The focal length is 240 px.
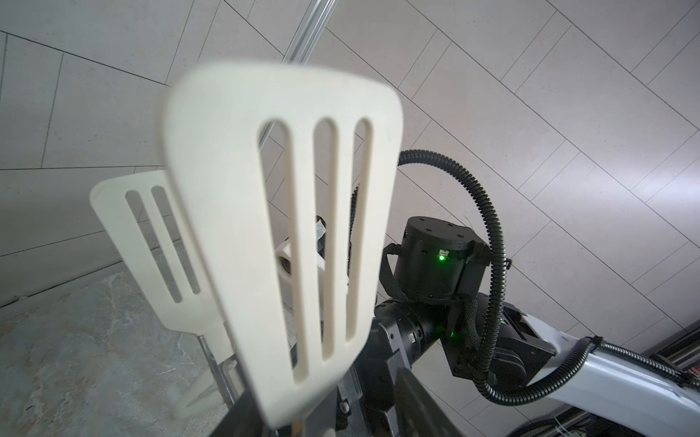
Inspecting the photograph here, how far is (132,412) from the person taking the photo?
1.079ft

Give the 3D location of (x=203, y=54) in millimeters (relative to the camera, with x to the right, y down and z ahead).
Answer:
(-201, -249, 366)

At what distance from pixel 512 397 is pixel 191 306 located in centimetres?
26.5

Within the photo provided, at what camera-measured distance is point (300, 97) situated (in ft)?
0.135

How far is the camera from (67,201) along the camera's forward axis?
13.22 inches

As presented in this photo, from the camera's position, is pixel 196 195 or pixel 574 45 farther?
pixel 574 45

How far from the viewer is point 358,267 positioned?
0.071 meters

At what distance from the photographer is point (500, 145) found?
1.690ft

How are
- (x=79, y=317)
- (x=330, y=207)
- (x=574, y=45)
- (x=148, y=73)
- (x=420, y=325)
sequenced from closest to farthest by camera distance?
(x=330, y=207)
(x=420, y=325)
(x=148, y=73)
(x=79, y=317)
(x=574, y=45)

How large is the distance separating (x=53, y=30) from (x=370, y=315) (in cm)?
36.8

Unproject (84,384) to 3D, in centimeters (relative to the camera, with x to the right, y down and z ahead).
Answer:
(-33.4, 18.6, 32.0)

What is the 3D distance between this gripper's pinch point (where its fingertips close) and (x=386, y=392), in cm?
9.0

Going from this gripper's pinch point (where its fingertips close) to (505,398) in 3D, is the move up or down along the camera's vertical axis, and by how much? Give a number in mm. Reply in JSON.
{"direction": "down", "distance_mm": 83}

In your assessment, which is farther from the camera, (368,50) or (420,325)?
(368,50)

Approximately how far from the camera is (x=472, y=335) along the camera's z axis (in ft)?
0.691

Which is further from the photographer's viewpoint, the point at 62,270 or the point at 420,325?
the point at 62,270

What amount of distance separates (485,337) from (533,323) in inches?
3.38

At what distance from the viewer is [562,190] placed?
20.10 inches

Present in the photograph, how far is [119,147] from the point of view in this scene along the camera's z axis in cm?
34.9

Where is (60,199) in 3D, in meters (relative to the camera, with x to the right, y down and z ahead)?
(-0.368, -0.042, 0.325)

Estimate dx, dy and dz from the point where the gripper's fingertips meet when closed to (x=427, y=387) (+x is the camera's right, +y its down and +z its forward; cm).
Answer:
(24.7, 34.6, 57.8)

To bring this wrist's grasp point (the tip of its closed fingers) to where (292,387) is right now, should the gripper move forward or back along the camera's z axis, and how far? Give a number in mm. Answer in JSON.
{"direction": "back", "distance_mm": 28}

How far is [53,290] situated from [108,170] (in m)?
0.197

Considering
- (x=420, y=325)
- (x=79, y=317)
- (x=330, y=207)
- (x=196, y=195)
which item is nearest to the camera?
(x=196, y=195)

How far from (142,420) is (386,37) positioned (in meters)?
0.736

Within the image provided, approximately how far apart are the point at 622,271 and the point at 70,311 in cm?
102.8

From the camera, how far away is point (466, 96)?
0.506 metres
